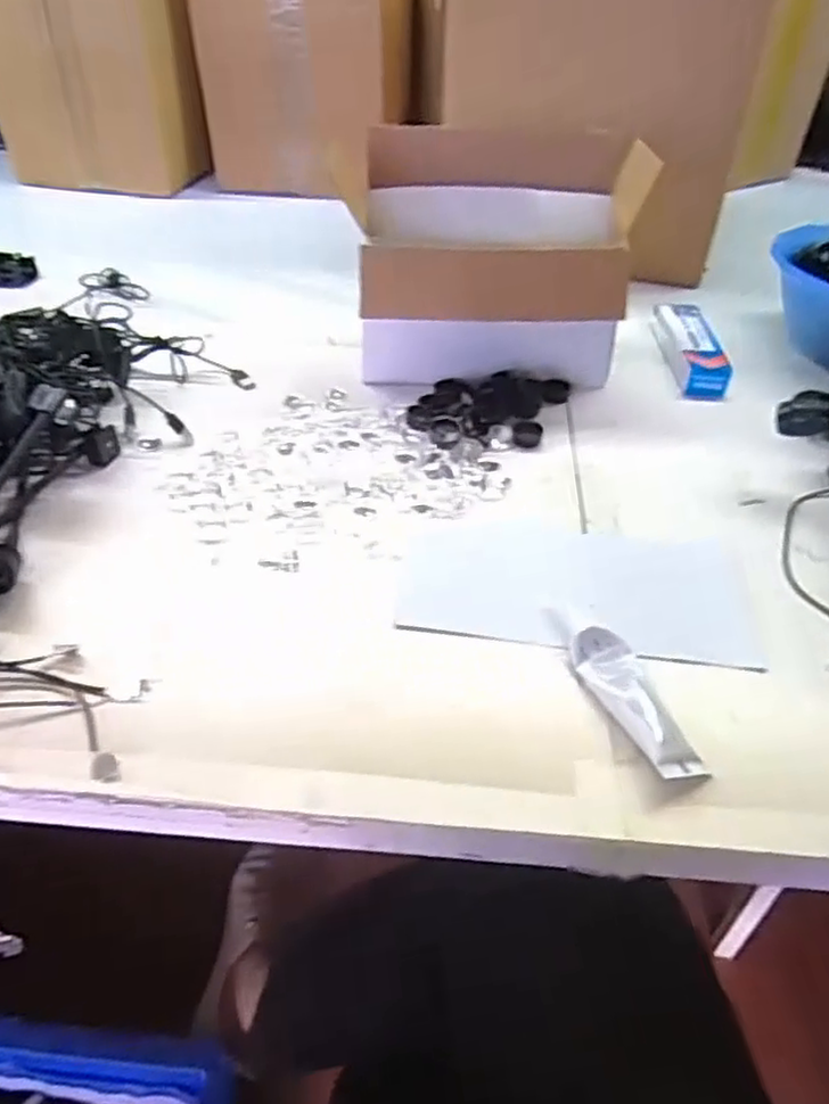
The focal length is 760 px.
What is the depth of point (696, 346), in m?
0.780
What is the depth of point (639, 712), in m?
0.439
